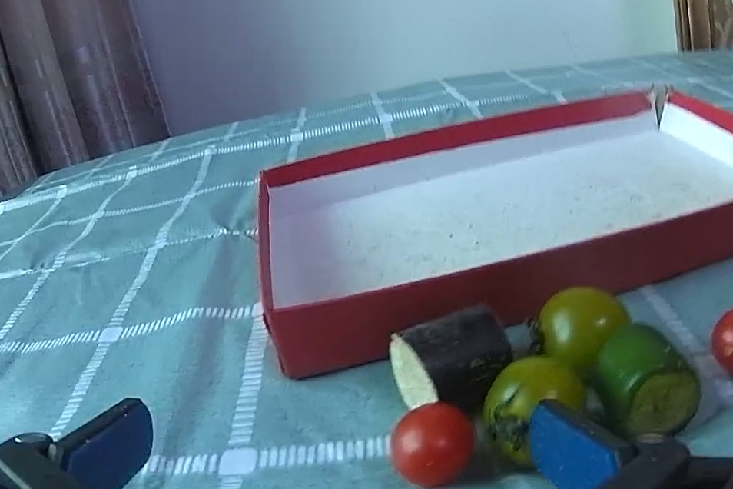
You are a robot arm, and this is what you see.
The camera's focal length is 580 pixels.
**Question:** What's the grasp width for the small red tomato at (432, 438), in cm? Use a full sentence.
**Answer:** Measured across, the small red tomato at (432, 438) comes to 2.6 centimetres.

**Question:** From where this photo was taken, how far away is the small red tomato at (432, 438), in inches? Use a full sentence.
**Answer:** The depth of the small red tomato at (432, 438) is 6.4 inches.

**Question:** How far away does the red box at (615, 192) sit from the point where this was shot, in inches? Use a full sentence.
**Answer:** The red box at (615, 192) lies at roughly 13.0 inches from the camera.

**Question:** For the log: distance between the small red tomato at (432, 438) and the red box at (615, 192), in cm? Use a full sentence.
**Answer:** The estimated distance from the red box at (615, 192) to the small red tomato at (432, 438) is 24.1 centimetres.

